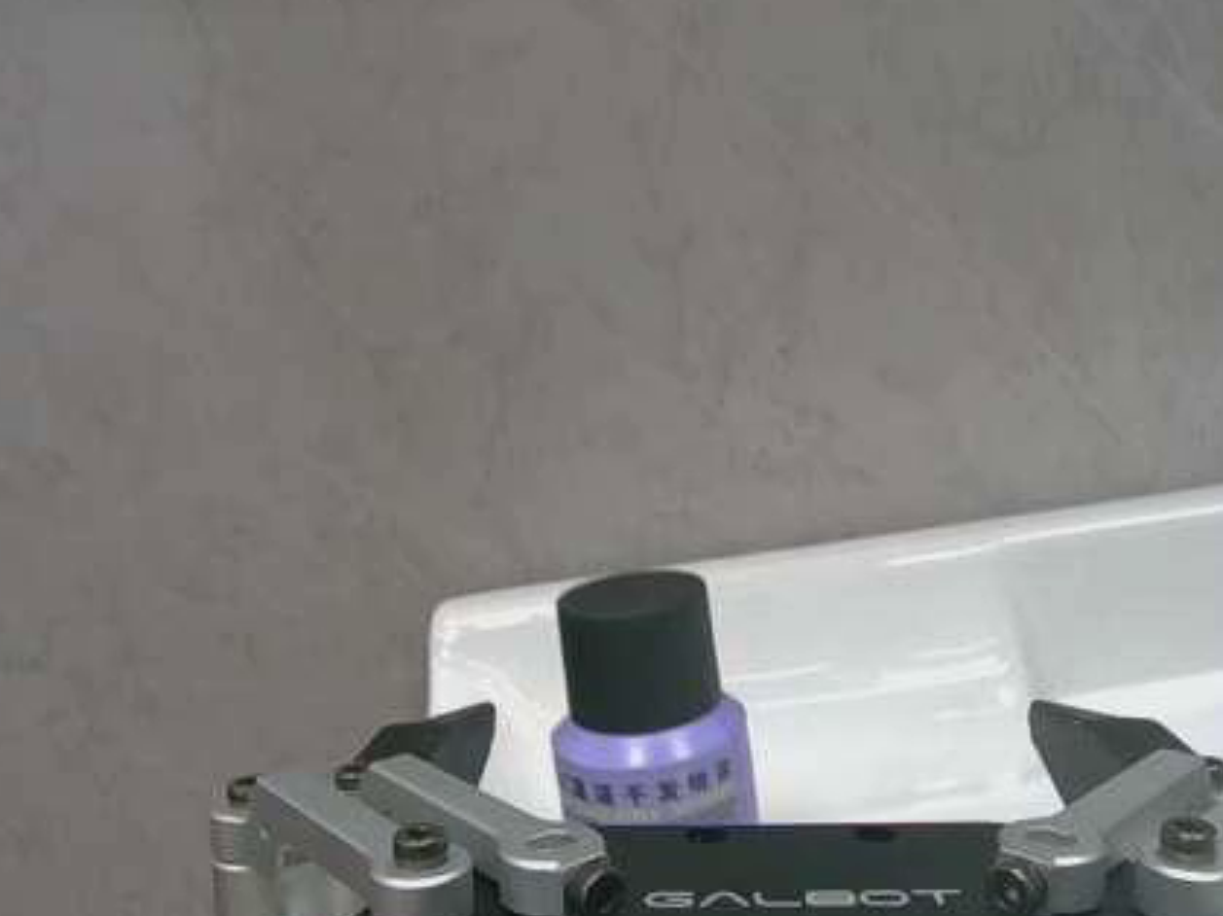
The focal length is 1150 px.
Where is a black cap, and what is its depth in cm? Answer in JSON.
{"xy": [631, 628], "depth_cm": 23.5}
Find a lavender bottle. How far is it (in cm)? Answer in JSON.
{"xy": [652, 751], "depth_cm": 23.4}
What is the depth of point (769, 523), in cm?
43.7
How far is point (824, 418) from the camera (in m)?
0.429
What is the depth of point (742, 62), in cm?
40.1
